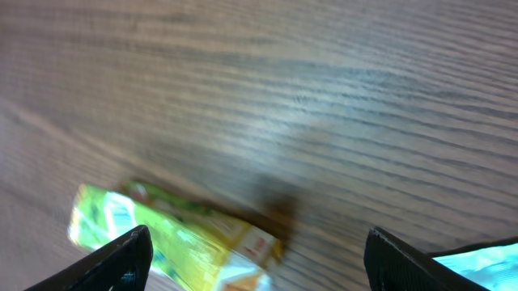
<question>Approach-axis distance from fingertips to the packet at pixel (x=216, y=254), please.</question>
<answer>Roughly 1.6 in.</answer>
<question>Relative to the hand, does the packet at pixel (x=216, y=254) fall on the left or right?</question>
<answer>Left.</answer>
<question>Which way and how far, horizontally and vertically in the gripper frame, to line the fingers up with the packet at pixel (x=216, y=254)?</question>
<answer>Left 0.9 in / down 2.0 in.</answer>
